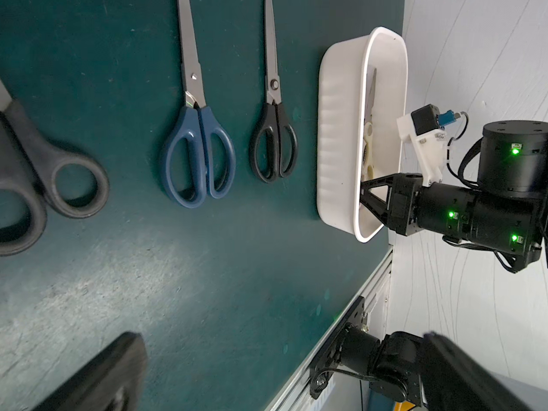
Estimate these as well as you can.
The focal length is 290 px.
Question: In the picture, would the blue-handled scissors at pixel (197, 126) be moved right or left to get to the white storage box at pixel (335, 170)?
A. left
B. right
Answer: B

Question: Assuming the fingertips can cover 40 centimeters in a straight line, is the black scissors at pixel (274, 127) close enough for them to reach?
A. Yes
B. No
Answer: A

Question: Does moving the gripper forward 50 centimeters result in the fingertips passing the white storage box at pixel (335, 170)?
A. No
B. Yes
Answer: B

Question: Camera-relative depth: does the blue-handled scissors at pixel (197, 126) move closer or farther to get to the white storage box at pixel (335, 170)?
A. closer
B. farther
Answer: B

